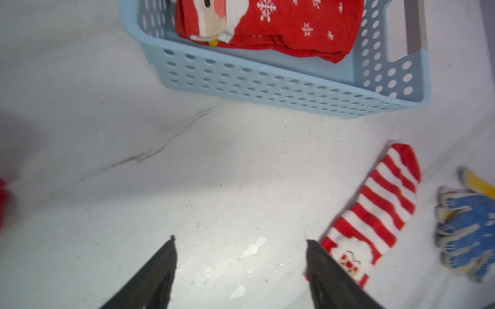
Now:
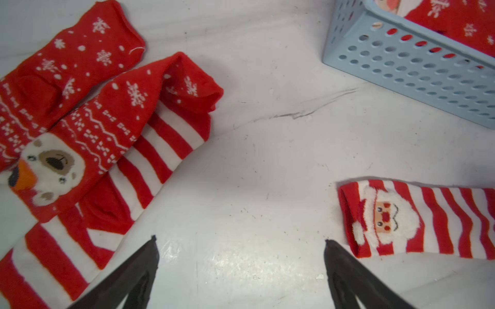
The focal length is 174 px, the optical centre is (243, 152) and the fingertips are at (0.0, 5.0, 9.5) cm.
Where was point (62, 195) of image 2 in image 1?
out of view
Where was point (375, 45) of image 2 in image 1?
[191, 69]
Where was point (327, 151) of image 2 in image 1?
[188, 188]
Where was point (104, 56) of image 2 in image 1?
out of view
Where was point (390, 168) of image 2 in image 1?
[262, 184]
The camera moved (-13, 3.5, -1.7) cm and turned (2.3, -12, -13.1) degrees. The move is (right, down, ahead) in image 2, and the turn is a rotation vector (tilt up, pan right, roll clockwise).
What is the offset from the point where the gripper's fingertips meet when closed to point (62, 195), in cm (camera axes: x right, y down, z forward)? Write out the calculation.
In image 1: out of view, so can't triangulate
Depth by eye ~ 16.9 cm
Right of the camera ~ -17.7 cm
Down from the camera ~ 4.0 cm
From the fingertips = (right, down, depth) - fingertips = (-17.7, 4.0, 16.9) - (0.0, 5.0, 9.5) = (-17.7, -1.0, 7.4) cm
Between the fingers? no
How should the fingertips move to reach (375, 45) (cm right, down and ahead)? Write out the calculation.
In image 1: (191, 69)
Lens distortion: small
Without the rotation = (191, 69) rotated by (-2.3, 12, 13.1) degrees = (247, 74)
Disparity in x = 247 - 375 = -128 px
Pixels from centre = 247 - 243 = 4 px
Depth = (focal length * move right - pixels from centre * move ahead) / disparity = (174 * (-13) - 4 * (-1.7)) / (-128) = (-2262 - (-6.8)) / (-128) = -2255.2 / (-128) = 17.6 cm
Right of the camera ~ 13.4 cm
Down from the camera ~ -10.2 cm
From the fingertips = (right, down, depth) - fingertips = (13.4, -10.2, 17.6) - (0.0, 5.0, 9.5) = (13.4, -15.2, 8.1) cm
Between the fingers? no
